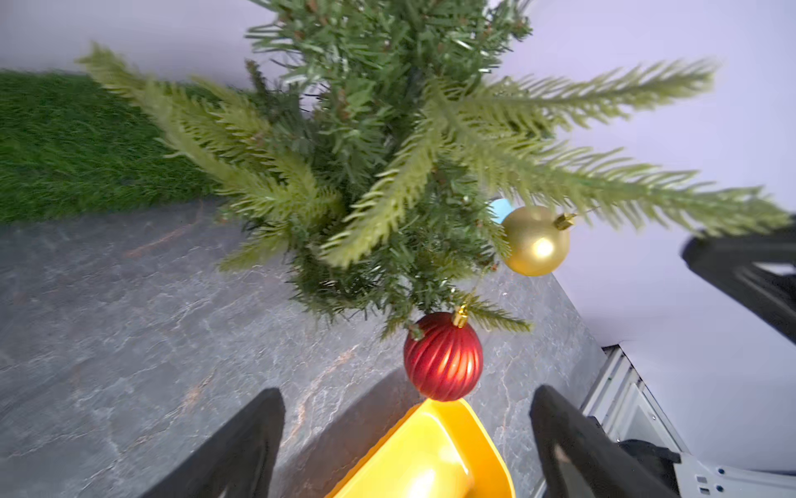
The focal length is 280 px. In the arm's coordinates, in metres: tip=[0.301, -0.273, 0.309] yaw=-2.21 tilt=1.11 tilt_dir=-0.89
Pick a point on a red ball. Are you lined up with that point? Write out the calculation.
Red ball: pixel (443, 360)
Going straight down, the gripper lands at: (286, 429)
Error right in the picture ≈ 0.058 m
Error up in the picture ≈ 0.029 m
Picture right, in the arm's axes = (cos(yaw), sin(yaw)) = (cos(-2.21), sin(-2.21)) = (-0.597, -0.803)
Picture up, in the arm's axes = (-sin(yaw), cos(yaw)) = (0.803, -0.597)
Move = error right × picture right + error up × picture up = 0.058 × (-0.597, -0.803) + 0.029 × (0.803, -0.597) = (-0.011, -0.064) m
Goal = tip + move = (0.301, -0.273) + (-0.011, -0.064) = (0.290, -0.337) m
Distance to move = √((-0.011)² + (-0.064)²) = 0.065 m
Lined up (within 0.02 m)? 0.065 ≥ 0.02, so no
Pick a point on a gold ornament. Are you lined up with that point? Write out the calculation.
Gold ornament: pixel (537, 234)
Going straight down, the gripper lands at: (286, 429)
Error right in the picture ≈ 0.129 m
Error up in the picture ≈ 0.118 m
Picture right, in the arm's axes = (cos(yaw), sin(yaw)) = (cos(-2.21), sin(-2.21)) = (-0.597, -0.803)
Picture up, in the arm's axes = (-sin(yaw), cos(yaw)) = (0.803, -0.597)
Move = error right × picture right + error up × picture up = 0.129 × (-0.597, -0.803) + 0.118 × (0.803, -0.597) = (0.018, -0.174) m
Goal = tip + move = (0.301, -0.273) + (0.018, -0.174) = (0.319, -0.447) m
Distance to move = √(0.018² + (-0.174)²) = 0.175 m
Lined up (within 0.02 m)? 0.175 ≥ 0.02, so no
